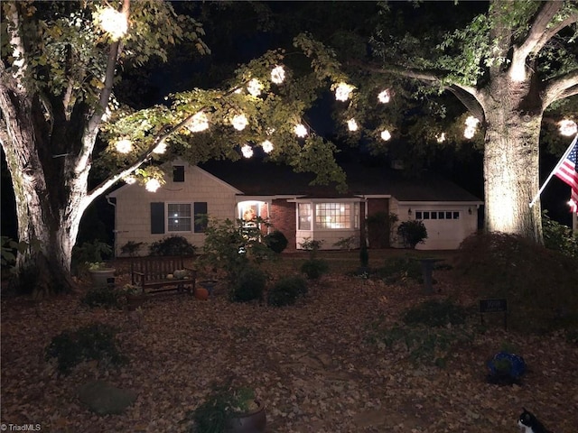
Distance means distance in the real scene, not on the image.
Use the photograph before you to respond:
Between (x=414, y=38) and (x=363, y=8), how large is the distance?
8.91 feet

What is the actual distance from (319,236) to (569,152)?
1412 cm

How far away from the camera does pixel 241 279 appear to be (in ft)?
36.7

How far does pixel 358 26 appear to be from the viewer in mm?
15906

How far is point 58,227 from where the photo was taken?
462 inches

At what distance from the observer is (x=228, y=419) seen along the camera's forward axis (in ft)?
16.0

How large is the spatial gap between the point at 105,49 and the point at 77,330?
7056 millimetres

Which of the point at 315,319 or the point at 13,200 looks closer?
the point at 315,319

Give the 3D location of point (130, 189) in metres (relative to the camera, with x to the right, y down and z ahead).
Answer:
(-6.51, -1.09, 22.94)

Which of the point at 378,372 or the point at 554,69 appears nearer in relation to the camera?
the point at 378,372

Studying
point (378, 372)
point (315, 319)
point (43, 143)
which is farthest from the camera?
point (43, 143)

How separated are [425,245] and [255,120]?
13706mm

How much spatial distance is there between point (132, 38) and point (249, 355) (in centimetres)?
617

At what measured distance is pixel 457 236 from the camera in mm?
26578

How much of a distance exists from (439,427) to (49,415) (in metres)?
3.98

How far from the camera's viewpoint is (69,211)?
1196 centimetres

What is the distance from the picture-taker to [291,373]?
7.00m

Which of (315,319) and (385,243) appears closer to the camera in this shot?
(315,319)

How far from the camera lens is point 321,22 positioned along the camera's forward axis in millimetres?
16188

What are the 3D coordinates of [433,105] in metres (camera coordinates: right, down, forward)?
(4.70, -3.62, 18.09)

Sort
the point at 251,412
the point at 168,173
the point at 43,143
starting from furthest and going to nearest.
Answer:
the point at 168,173
the point at 43,143
the point at 251,412

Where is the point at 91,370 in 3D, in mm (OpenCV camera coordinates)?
(-2328, 1817, 6586)

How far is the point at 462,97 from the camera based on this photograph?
1409cm
